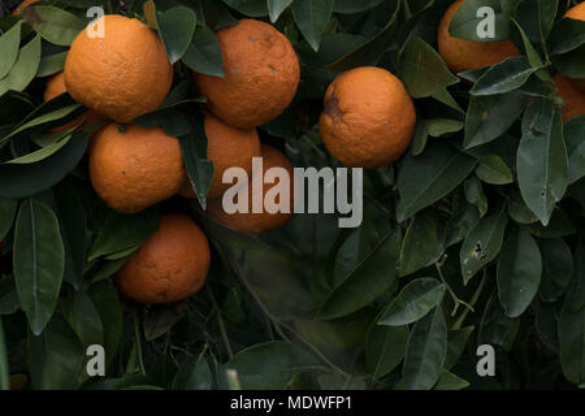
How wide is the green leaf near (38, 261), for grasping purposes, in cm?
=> About 3.4 cm
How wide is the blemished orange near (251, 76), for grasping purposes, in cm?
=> About 7.5 cm
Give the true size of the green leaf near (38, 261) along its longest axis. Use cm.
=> About 9.0 cm
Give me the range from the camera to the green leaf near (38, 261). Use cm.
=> About 87.3 cm
